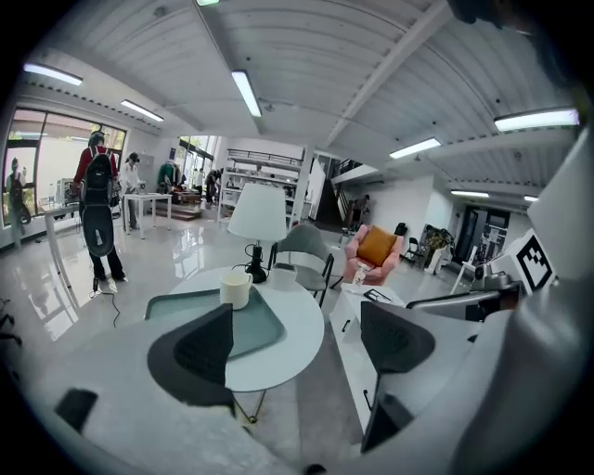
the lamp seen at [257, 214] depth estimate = 41.4 centimetres
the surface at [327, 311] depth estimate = 131.0 centimetres
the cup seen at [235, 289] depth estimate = 33.7 centimetres
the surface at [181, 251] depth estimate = 176.6 centimetres
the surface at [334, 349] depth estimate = 87.7 centimetres
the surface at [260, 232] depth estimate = 41.5 centimetres
